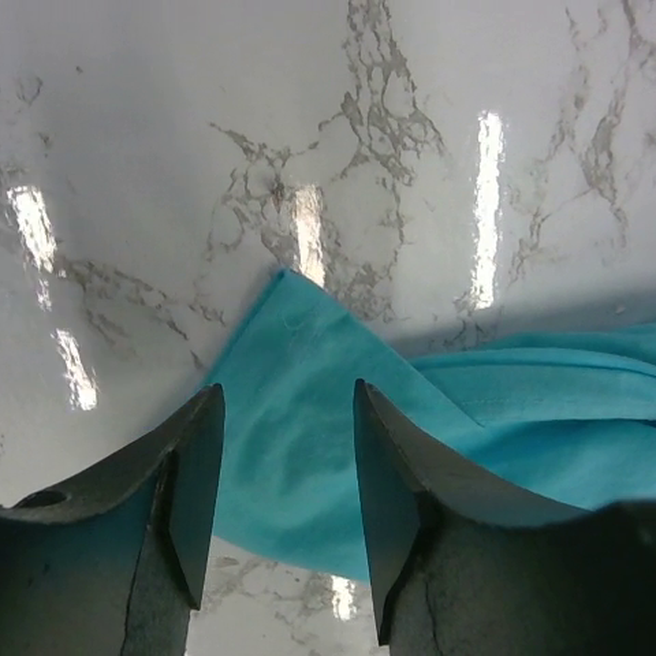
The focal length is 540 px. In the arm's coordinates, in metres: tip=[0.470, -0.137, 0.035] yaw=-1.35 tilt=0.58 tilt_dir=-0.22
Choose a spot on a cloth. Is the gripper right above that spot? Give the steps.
Cloth: pixel (298, 451)
Going straight down, the gripper lands at: (271, 371)
Gap right in the image ≈ 0.007 m
Gap up in the image ≈ -0.027 m
Image right, in the arm's axes = (cos(yaw), sin(yaw)) = (cos(-1.35), sin(-1.35)) = (0.219, -0.976)
Image up, in the arm's axes = (-sin(yaw), cos(yaw)) = (0.976, 0.219)
Move = gap right × image right + gap up × image up = 0.007 × (0.219, -0.976) + (-0.027) × (0.976, 0.219) = (-0.025, -0.013) m
Target = tip + move = (0.470, -0.137) + (-0.025, -0.013) = (0.445, -0.150) m
Distance to move = √((-0.025)² + (-0.013)²) = 0.028 m
Lined up (within 0.02 m)? 0.028 ≥ 0.02, so no
